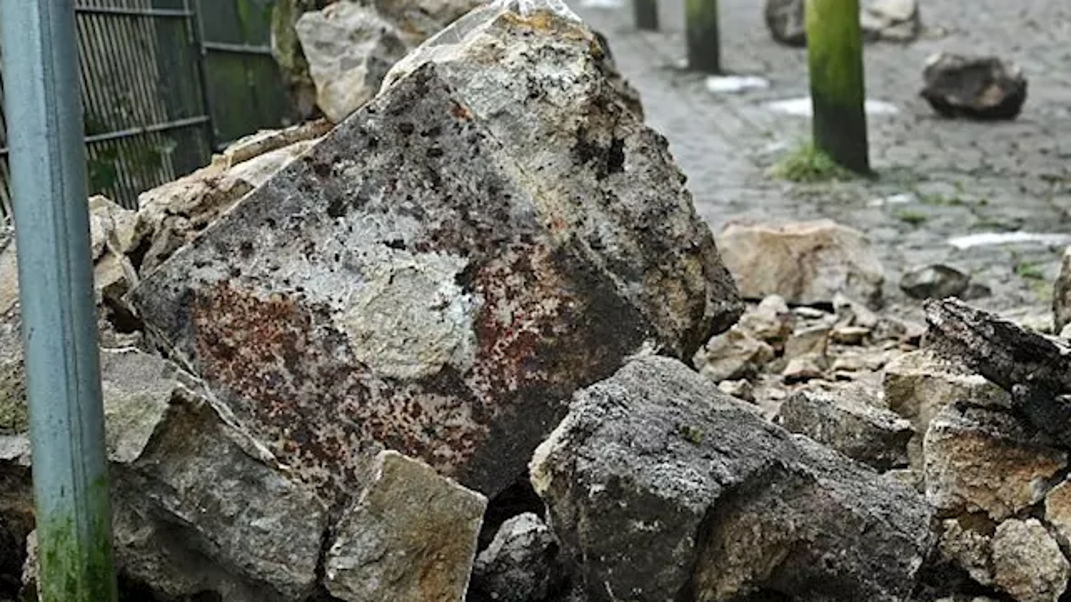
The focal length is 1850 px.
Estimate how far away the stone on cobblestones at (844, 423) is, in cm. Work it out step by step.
Edge pixels: (780, 402), (908, 458)
Actual span ~ 25.3 cm
Apparent span = sqrt((908 - 780)**2 + (458 - 402)**2) = 140 px
Depth = focal length * actual span / apparent span = 1850 * 25.3 / 140 = 334.3 cm
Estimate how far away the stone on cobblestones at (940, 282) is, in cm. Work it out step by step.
Edge pixels: (898, 284), (972, 280)
Actual span ~ 20.5 cm
Apparent span = sqrt((972 - 898)**2 + (284 - 280)**2) = 74 px
Depth = focal length * actual span / apparent span = 1850 * 20.5 / 74 = 512.5 cm
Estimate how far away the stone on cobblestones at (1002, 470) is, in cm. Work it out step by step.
Edge pixels: (919, 464), (1069, 464)
Actual span ~ 24.7 cm
Apparent span = 1069 - 919 = 150 px
Depth = focal length * actual span / apparent span = 1850 * 24.7 / 150 = 304.6 cm
